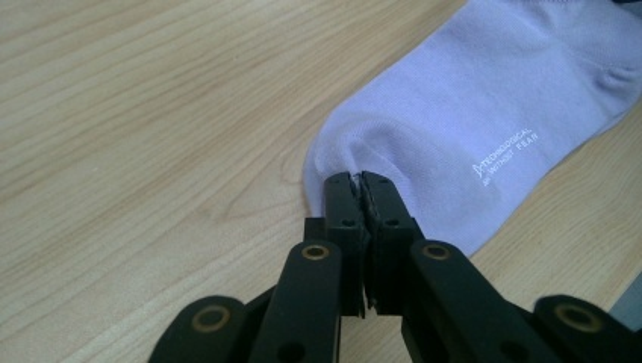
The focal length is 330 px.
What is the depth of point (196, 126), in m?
0.144
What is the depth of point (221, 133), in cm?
14.4
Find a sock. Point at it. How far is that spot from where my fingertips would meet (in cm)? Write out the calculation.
Where the fingertips would meet: at (350, 200), depth ~ 11.2 cm
Sock: at (518, 82), depth ~ 16.2 cm
Forward = object depth - fingertip depth = 16.2 - 11.2 = 5.0 cm
Right of the fingertips ~ 8.8 cm
Down from the fingertips ~ -5.6 cm
Distance = sqrt(forward**2 + right**2 + down**2) = sqrt(5.0**2 + 8.8**2 + (-5.6)**2) = 11.6 cm
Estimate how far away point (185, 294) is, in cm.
12.1
